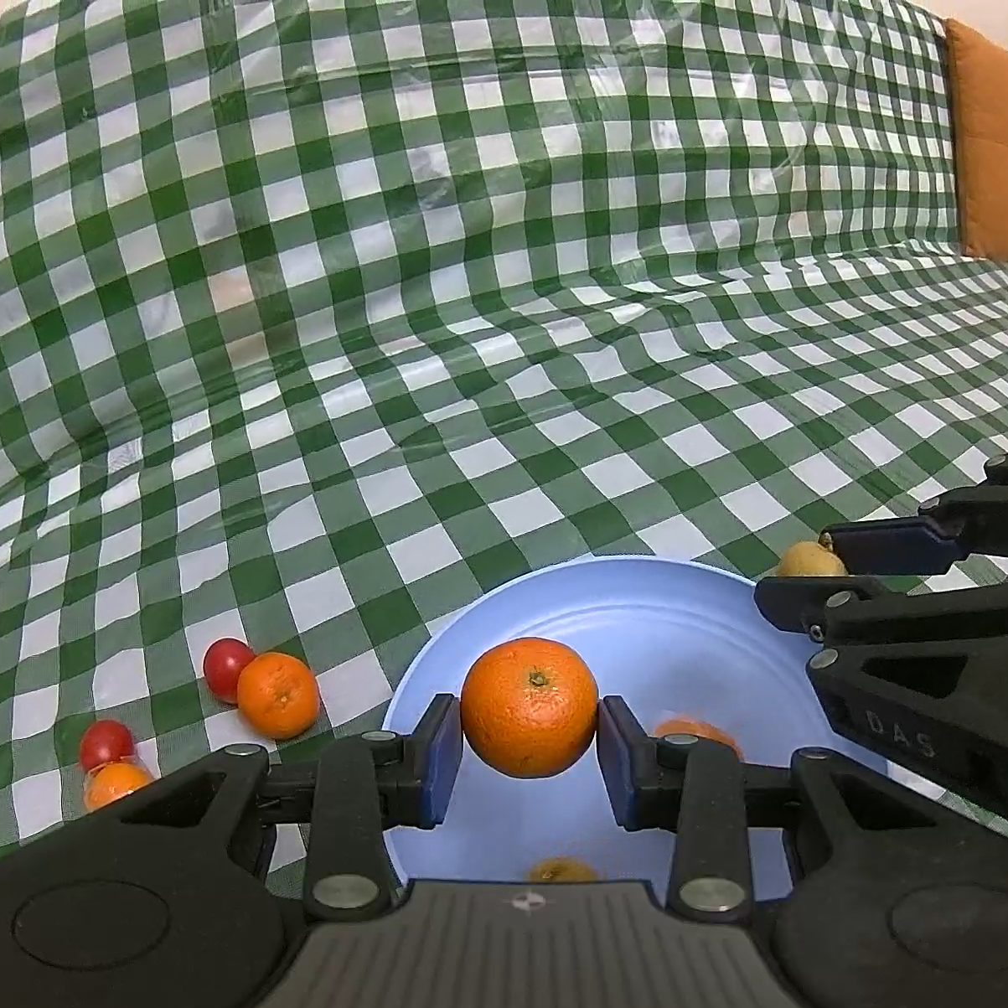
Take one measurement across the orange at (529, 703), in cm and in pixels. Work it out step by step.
Actual span ≈ 3.6 cm
Opposite edges: (529, 637), (529, 778)
Span in pixels = 778 - 637 = 141 px
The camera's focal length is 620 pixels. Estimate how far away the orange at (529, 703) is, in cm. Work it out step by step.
Distance from the camera = focal length · actual span / span in pixels = 620 · 3.6 / 141 = 15.8 cm
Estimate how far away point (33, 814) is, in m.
0.214
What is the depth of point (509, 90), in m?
0.436
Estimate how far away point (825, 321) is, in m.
0.527
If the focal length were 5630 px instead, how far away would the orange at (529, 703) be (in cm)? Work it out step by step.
Distance from the camera = focal length · actual span / span in pixels = 5630 · 3.6 / 141 = 143.7 cm
